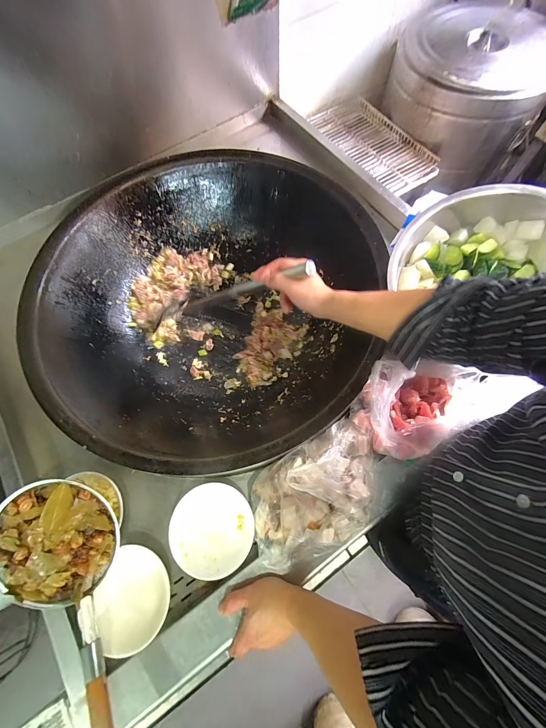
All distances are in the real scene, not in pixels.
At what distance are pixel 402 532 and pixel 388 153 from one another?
1.226 m

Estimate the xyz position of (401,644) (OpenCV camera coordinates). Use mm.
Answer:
(110, 241, 243)

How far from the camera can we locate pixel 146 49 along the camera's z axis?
790 mm

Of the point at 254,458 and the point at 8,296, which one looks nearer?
the point at 254,458

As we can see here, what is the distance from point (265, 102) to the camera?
0.907 metres

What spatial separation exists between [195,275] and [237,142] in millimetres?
467

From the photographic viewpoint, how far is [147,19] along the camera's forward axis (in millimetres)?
726

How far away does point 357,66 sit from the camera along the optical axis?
1214 mm

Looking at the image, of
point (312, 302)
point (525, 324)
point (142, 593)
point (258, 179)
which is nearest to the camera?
point (525, 324)

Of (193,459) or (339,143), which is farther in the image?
(339,143)

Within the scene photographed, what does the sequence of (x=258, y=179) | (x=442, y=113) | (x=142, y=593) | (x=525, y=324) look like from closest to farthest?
(x=525, y=324), (x=142, y=593), (x=258, y=179), (x=442, y=113)

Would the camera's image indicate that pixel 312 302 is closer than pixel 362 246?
Yes

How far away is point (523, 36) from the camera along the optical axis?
91.6 centimetres

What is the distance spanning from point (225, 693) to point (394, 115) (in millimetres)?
2269

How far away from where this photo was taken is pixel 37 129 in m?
0.672

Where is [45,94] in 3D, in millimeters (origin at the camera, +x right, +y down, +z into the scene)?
(-509, -603, 634)

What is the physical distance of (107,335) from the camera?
0.773m

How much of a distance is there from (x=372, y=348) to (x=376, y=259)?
0.792 feet

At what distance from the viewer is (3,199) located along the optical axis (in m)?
0.729

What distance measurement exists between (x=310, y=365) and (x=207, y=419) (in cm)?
29.6

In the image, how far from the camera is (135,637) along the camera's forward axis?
46.2 centimetres

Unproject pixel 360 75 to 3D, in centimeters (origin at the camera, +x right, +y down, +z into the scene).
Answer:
(38.9, -127.9, 125.2)

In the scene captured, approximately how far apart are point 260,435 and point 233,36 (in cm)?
103.1
